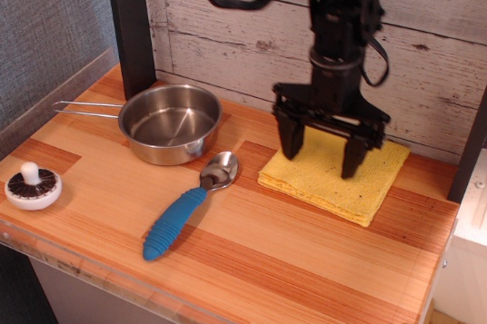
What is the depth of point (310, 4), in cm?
39.6
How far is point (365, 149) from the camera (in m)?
0.46
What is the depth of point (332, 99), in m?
0.44
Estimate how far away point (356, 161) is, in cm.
46.4
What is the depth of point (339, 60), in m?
0.41
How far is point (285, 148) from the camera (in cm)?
49.9
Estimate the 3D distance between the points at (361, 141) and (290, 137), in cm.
6.7
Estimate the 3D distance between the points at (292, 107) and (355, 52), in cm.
7.7
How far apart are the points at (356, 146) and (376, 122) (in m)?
0.03
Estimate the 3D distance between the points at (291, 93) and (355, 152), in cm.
7.4
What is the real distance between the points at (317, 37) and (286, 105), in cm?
7.9
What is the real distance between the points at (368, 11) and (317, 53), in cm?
5.1
